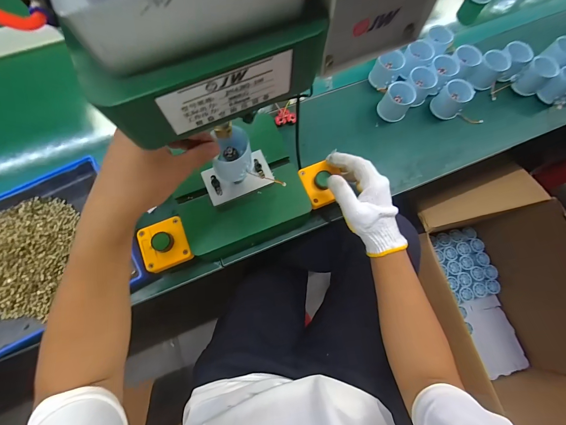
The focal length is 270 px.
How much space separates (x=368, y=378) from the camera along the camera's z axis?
0.479 meters

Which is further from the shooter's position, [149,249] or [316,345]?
[316,345]

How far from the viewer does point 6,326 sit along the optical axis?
0.417 metres

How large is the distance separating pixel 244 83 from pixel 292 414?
440 mm

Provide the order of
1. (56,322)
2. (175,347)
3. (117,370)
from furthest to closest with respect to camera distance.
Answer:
(175,347)
(117,370)
(56,322)

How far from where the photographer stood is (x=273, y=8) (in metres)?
0.144

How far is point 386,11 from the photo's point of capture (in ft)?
0.562

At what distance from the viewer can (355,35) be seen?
0.574 feet

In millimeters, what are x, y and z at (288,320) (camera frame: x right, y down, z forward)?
(11, 227, 569)

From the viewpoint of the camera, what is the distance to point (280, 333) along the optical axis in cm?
55.7

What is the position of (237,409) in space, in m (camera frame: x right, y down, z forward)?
(-0.071, 0.309, 0.426)

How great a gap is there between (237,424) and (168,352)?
834mm

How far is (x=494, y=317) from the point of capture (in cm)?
112.3

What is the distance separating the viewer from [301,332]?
21.91 inches

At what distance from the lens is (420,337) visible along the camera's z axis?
1.351 ft

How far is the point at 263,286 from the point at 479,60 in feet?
2.076

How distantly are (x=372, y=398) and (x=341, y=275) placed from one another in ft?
0.670

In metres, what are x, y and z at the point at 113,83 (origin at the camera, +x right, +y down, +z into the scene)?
(-0.082, -0.062, 0.132)

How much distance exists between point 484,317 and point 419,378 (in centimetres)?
96.7

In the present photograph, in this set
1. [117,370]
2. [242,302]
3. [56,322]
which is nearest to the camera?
[56,322]

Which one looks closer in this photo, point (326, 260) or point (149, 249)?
point (149, 249)

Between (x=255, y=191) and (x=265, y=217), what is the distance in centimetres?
4.3

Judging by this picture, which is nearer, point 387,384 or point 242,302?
point 387,384
